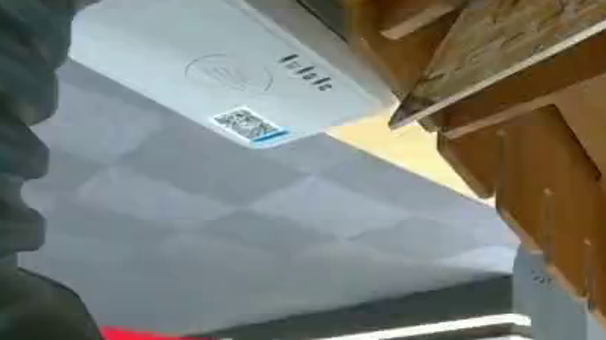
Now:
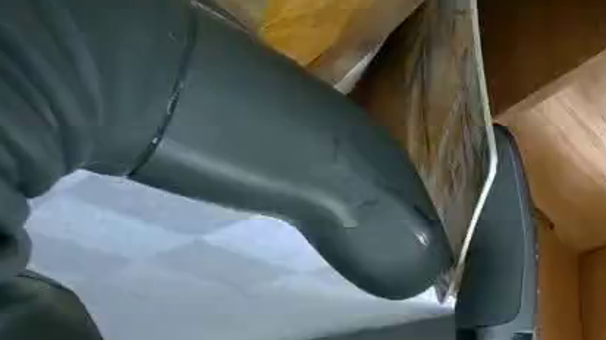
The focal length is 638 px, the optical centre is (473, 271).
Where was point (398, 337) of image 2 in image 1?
[446, 301]
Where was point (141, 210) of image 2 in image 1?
[187, 179]
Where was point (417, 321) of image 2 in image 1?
[464, 284]
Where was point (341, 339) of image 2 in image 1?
[385, 303]
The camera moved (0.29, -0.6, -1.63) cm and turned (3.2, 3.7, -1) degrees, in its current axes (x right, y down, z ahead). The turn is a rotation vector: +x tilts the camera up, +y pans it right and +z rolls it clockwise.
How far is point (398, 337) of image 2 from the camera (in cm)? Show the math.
Same point in image 1: (446, 301)
Lens distortion: small
Corrected for the turn = (446, 301) rotated by (-3.2, -3.7, 1) degrees = (404, 336)
Shift in x = 404 - 398 = 6 px, too small to triangulate
Depth ≈ 361.2 cm
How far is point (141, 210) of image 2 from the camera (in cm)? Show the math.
Same point in image 1: (187, 179)
Lens distortion: small
Corrected for the turn = (187, 179) rotated by (-3.2, -3.7, 1) degrees = (140, 207)
Shift in y = 207 - 210 = -3 px, too small to triangulate
Depth ≈ 218.5 cm
